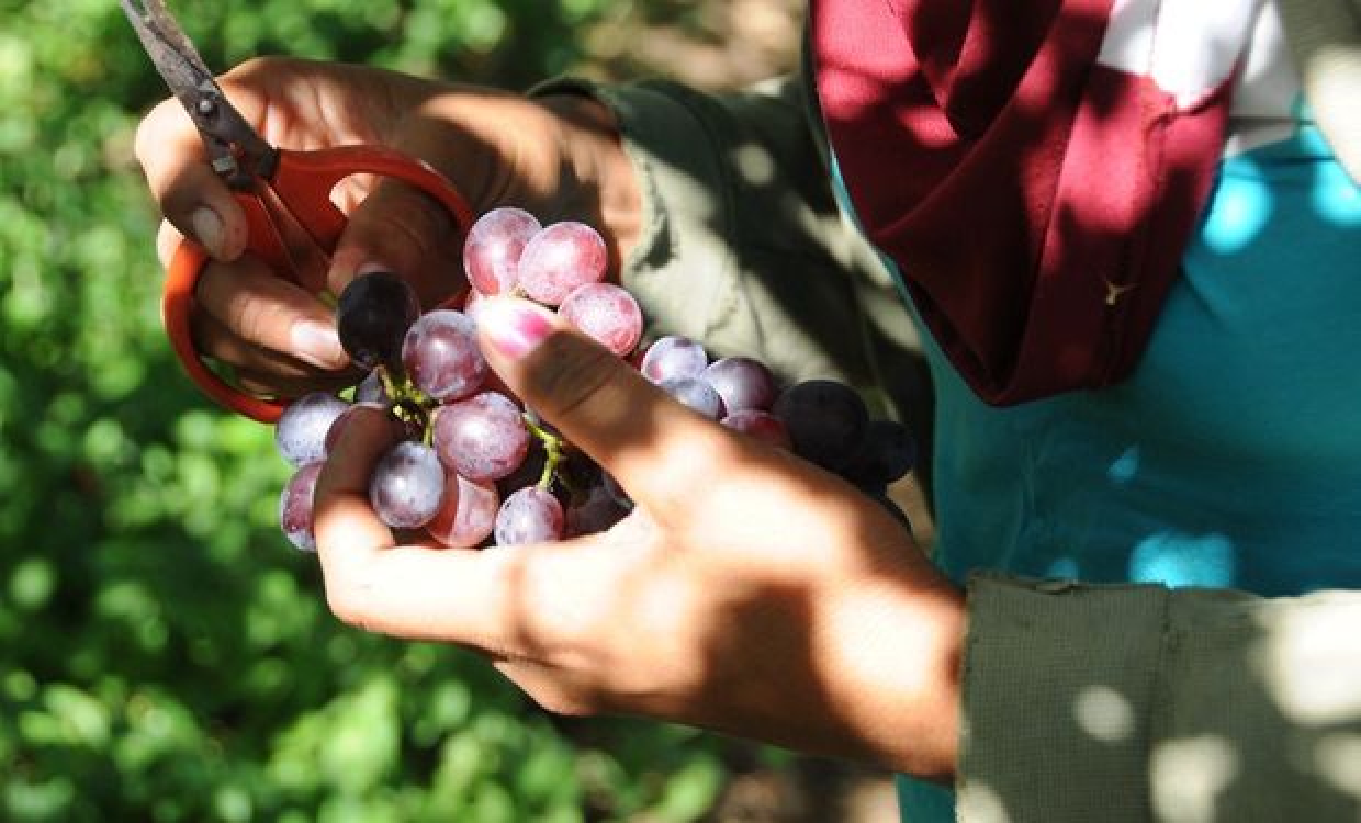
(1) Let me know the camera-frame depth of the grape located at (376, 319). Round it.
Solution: Around 65 cm
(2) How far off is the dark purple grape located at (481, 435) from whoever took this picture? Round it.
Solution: Around 63 cm
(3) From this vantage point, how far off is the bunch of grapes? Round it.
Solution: Around 64 cm
